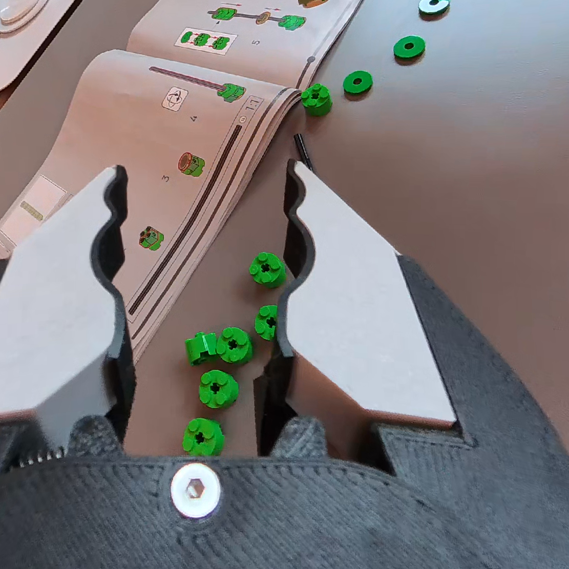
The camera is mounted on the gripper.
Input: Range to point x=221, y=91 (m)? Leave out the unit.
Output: 0.238
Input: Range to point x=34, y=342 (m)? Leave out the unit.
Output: 0.069
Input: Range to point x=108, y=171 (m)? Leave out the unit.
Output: 0.112
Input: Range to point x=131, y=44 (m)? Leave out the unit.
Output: 0.294
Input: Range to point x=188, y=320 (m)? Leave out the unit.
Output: 0.221
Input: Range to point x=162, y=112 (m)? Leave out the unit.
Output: 0.250
